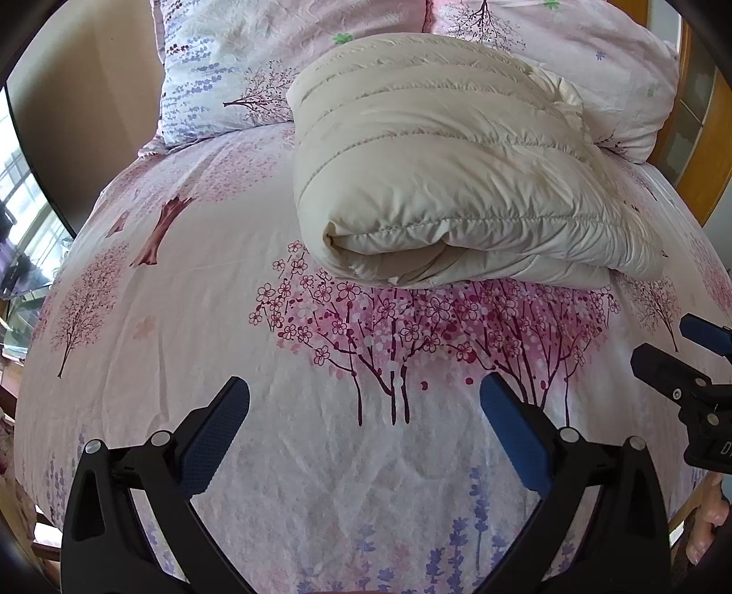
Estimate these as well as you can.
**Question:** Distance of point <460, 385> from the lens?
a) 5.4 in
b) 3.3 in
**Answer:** a) 5.4 in

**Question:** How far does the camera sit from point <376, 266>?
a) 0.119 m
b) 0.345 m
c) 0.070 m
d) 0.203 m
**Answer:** a) 0.119 m

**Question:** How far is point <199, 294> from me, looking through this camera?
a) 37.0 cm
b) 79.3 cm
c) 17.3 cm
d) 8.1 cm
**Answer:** c) 17.3 cm

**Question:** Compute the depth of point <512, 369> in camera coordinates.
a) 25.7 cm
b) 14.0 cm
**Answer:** b) 14.0 cm

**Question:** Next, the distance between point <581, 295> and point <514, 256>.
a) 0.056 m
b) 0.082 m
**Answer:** b) 0.082 m

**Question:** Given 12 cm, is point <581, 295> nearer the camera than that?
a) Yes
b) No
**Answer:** b) No

